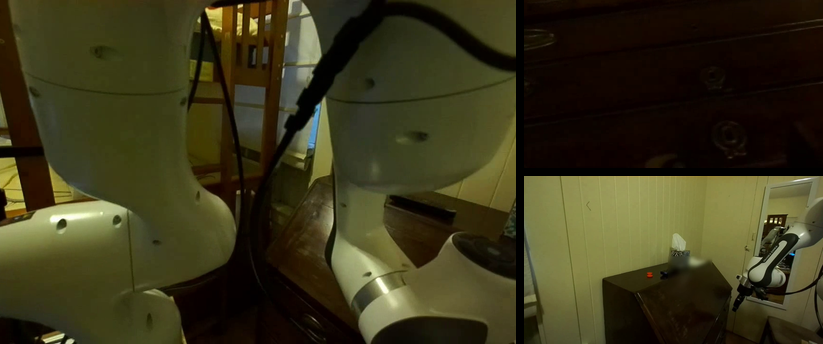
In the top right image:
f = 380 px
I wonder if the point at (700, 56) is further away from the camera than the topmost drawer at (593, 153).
Yes.

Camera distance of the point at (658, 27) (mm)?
545mm.

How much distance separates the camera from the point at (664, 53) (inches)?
18.3in.

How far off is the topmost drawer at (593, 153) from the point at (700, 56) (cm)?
18.5cm.

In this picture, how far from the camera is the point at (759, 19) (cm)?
52.1cm.

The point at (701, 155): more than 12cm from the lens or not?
Yes.

